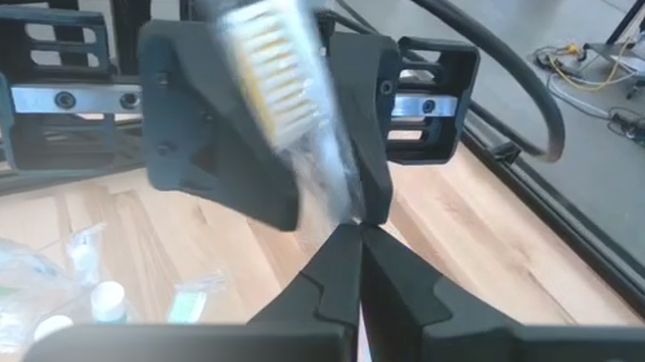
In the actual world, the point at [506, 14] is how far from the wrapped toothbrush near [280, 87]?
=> 4493 mm
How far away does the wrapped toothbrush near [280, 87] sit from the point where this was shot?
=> 108 mm
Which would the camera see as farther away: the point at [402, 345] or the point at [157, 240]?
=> The point at [157, 240]
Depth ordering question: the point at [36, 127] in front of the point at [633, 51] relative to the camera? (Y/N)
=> Y
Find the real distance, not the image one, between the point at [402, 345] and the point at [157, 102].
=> 109 mm
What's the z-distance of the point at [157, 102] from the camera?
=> 136 mm
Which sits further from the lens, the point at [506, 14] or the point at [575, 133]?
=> The point at [506, 14]
